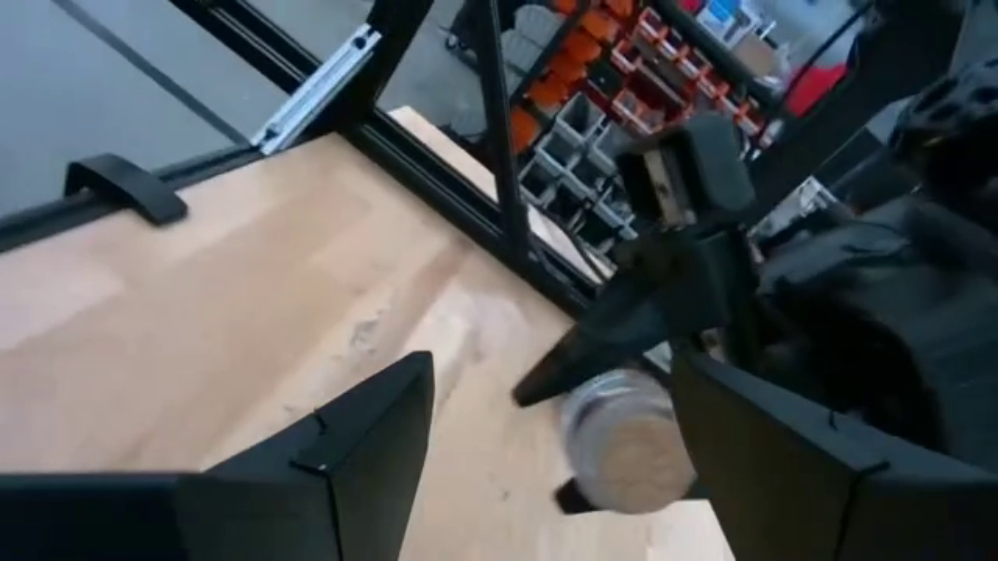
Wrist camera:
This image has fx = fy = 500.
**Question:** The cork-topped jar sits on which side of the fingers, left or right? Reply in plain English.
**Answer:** Right, as far as I can tell.

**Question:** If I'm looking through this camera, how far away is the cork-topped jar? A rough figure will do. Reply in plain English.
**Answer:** The depth is 0.15 m.

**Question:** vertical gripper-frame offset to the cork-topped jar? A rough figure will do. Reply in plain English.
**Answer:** Go 0.04 m down.

